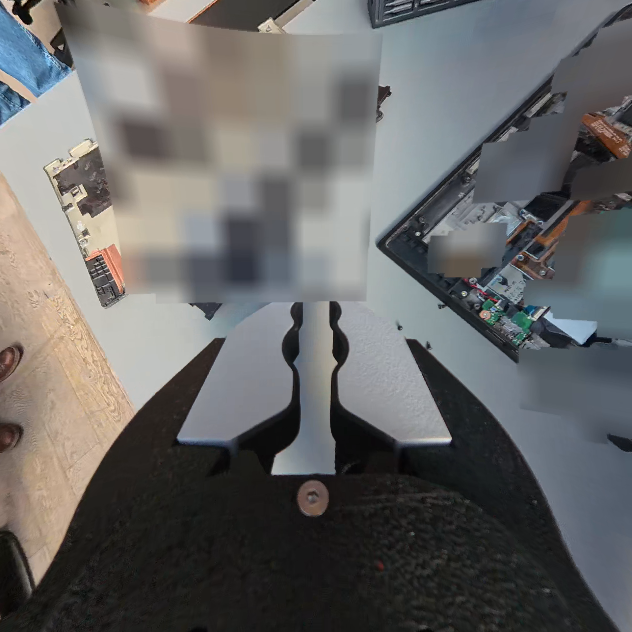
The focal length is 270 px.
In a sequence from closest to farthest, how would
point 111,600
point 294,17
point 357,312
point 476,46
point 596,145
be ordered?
1. point 111,600
2. point 357,312
3. point 596,145
4. point 476,46
5. point 294,17

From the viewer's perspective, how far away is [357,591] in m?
0.039

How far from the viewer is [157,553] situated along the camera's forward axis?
0.138ft

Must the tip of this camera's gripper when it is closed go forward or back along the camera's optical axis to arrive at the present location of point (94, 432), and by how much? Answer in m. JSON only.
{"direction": "forward", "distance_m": 0.884}

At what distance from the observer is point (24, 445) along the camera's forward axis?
106.1 centimetres

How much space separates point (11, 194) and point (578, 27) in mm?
2231

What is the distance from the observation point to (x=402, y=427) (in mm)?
65

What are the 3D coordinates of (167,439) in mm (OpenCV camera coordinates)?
(-35, 29, 62)

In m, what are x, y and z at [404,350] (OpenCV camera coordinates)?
(0.030, 0.012, 0.089)

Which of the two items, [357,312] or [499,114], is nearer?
[357,312]

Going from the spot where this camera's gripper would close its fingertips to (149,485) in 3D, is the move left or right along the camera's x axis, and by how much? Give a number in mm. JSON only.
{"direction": "left", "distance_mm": 33}

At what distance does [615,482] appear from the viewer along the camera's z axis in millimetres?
167

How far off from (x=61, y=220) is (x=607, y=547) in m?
0.527

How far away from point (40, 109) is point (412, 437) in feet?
1.791

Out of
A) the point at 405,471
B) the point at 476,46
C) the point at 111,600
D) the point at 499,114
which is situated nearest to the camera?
the point at 111,600

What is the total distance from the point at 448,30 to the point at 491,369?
1.126 feet

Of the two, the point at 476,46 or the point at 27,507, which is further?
the point at 27,507

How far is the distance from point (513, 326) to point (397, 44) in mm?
312

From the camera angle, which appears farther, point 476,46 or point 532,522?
point 476,46

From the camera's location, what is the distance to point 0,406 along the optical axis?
3.685 feet

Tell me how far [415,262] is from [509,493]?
18.3cm

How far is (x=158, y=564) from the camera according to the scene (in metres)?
0.041

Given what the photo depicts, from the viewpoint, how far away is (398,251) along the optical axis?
218 mm

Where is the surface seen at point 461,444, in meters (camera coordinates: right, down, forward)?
(0.034, 0.030, 0.062)

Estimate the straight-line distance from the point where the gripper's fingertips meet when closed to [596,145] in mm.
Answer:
267

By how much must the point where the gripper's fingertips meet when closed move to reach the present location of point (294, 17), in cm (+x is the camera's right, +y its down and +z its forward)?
(-2.4, -34.0, 16.8)

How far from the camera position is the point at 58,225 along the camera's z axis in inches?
11.19
